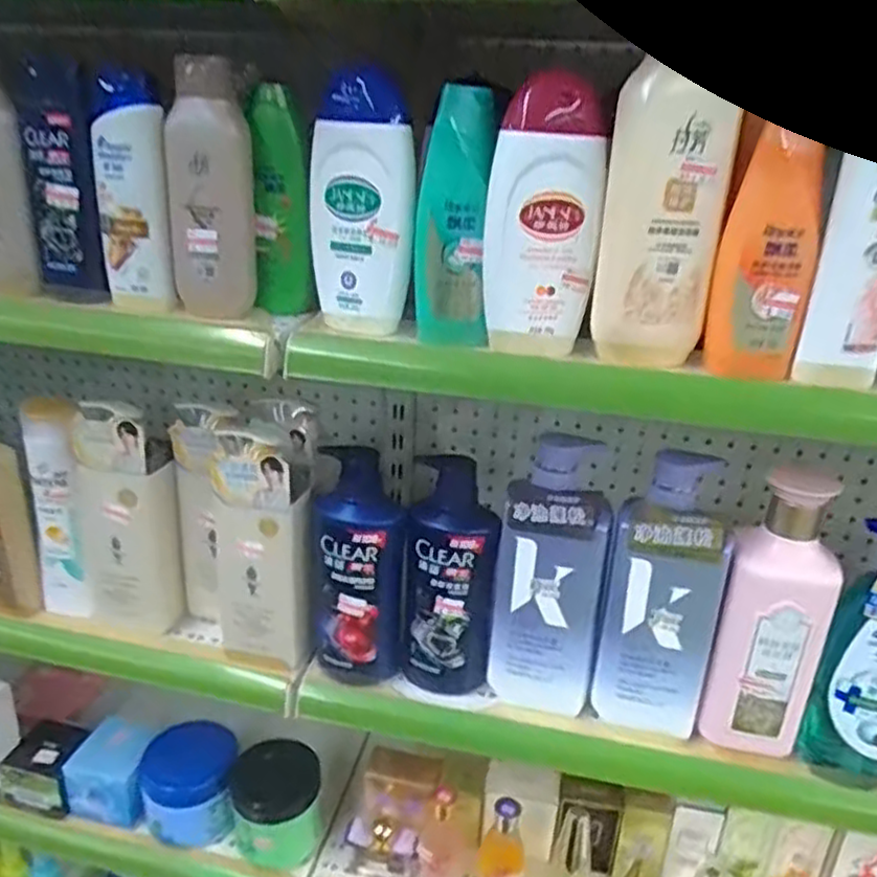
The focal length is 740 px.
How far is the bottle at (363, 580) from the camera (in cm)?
64.1
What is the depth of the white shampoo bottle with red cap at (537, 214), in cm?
48.9
